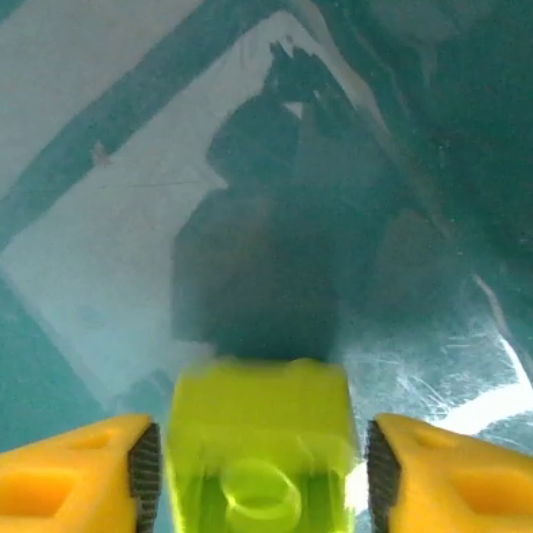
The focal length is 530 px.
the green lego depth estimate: 0.09 metres
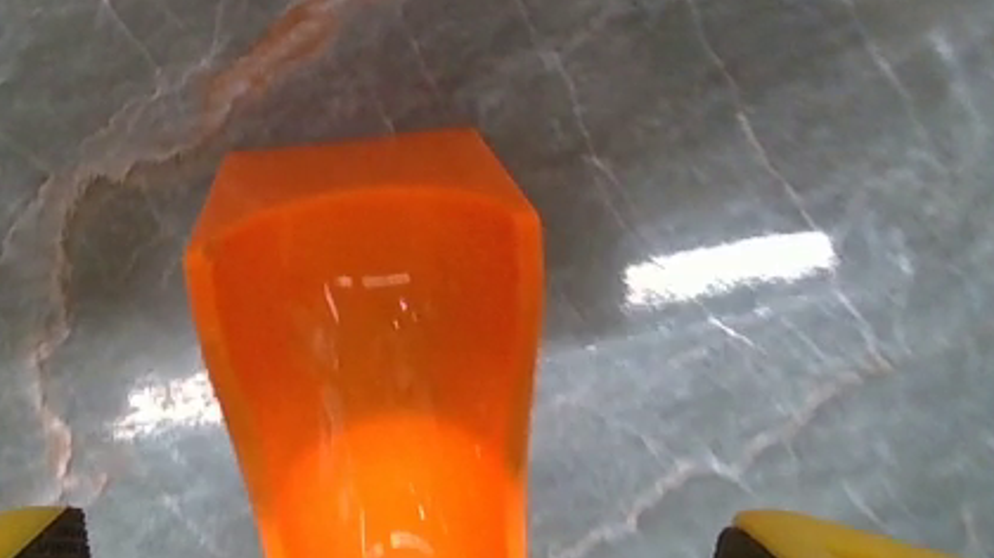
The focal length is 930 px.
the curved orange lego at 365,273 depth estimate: 0.10 metres
